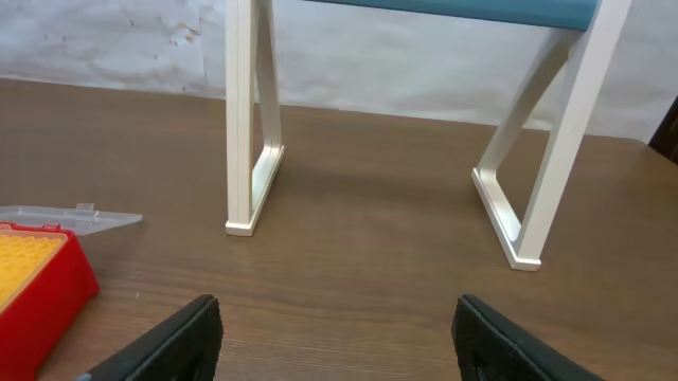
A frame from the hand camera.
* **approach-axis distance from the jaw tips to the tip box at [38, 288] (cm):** 9.2
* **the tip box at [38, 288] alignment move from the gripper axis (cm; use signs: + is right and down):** [-19.2, 8.1]
